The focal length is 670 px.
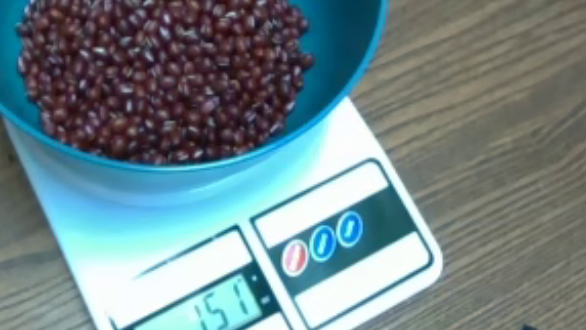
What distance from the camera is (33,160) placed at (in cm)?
28.7

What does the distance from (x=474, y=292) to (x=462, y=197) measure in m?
0.046

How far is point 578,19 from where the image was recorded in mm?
398

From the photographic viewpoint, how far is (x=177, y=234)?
29.0 centimetres

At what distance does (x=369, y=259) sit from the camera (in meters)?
0.308

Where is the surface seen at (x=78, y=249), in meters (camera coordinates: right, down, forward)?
(-0.093, 0.037, 0.281)

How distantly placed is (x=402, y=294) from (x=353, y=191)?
50 millimetres

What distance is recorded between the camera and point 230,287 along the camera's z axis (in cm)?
28.9

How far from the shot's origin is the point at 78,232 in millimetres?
283

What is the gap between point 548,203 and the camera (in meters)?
0.353

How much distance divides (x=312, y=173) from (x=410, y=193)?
5.7 centimetres

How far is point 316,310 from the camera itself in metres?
0.296

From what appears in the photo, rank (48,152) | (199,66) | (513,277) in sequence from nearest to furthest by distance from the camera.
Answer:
1. (48,152)
2. (199,66)
3. (513,277)

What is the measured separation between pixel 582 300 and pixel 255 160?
0.628 ft

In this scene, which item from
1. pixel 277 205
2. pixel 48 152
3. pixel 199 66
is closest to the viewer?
pixel 48 152

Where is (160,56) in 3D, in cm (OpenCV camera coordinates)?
(-5.7, -4.7, 28.1)

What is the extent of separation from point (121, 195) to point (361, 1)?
0.128 metres

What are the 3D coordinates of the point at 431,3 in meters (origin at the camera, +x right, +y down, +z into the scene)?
(0.075, -0.091, 0.385)

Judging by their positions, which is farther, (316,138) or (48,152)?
(316,138)

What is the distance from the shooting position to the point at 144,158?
0.268 meters

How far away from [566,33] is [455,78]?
74mm

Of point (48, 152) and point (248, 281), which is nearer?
point (48, 152)
